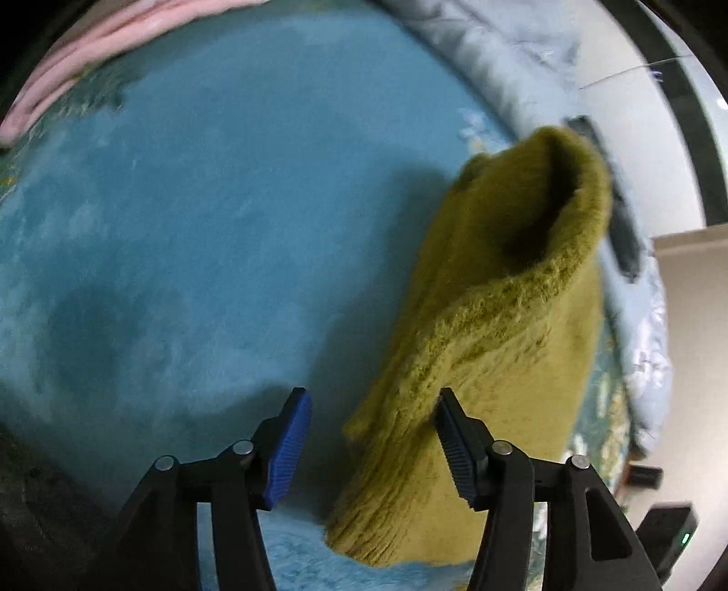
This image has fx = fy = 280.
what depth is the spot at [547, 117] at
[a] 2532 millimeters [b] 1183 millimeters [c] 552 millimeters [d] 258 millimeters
d

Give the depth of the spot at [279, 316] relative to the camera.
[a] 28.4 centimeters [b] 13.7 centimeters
b

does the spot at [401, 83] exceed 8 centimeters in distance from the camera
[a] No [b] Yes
b

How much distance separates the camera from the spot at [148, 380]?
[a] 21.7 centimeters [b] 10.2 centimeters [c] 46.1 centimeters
b

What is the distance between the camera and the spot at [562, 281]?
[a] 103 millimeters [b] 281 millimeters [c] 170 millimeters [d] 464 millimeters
a

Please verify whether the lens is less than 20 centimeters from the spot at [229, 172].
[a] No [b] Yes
b

